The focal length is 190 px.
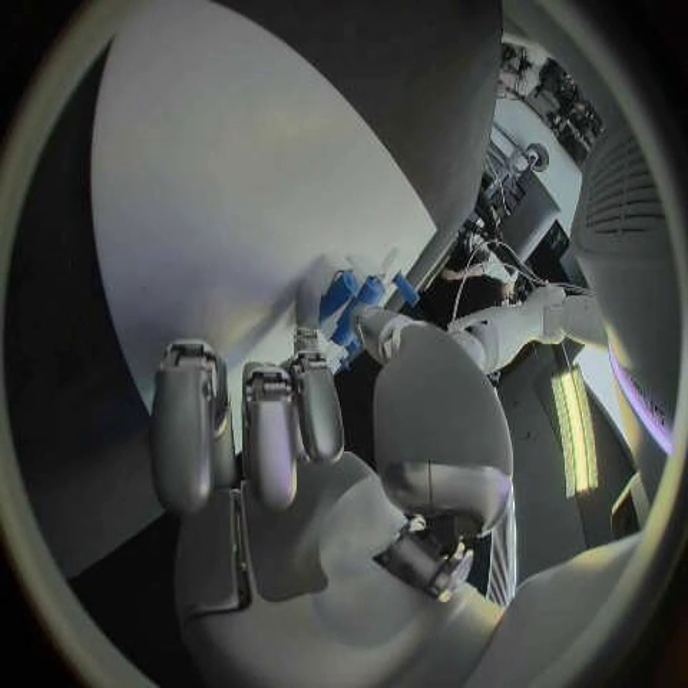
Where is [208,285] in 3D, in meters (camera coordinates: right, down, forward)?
(-0.055, -0.019, 0.070)

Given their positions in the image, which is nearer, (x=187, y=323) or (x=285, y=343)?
(x=187, y=323)

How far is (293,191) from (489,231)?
811 millimetres

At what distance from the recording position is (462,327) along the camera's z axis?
36.3cm

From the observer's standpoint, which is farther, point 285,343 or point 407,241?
point 407,241

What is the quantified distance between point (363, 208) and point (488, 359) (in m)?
0.370

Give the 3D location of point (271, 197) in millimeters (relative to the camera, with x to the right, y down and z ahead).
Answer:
(-27, -47, 66)

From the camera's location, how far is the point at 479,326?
13.56 inches

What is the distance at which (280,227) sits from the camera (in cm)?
8.0

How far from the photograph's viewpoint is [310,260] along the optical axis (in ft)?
0.371

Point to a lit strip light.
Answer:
(574, 424)

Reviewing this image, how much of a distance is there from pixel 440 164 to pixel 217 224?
200 mm

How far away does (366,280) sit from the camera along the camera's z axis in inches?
5.77

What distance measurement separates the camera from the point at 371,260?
179 mm

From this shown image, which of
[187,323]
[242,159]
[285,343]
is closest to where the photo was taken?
[242,159]

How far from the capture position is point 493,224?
526 mm

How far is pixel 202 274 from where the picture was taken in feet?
0.210

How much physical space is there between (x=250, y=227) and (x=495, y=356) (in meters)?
0.445
